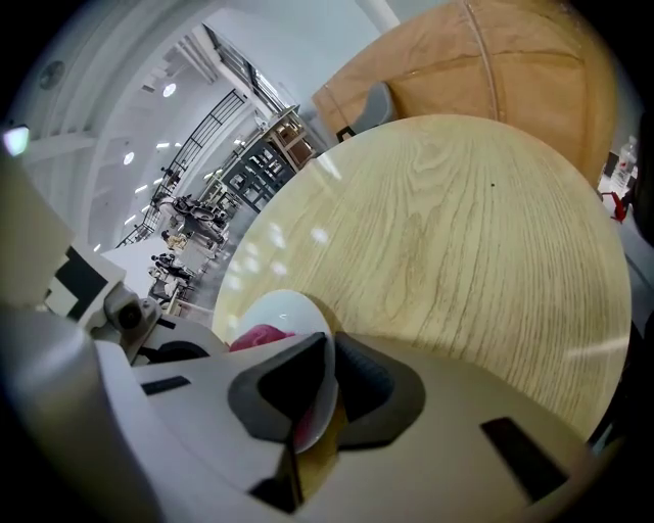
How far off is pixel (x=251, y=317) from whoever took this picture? 6.2 inches
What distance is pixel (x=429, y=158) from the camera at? 5.9 inches
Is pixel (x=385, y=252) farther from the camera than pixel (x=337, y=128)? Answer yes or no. no
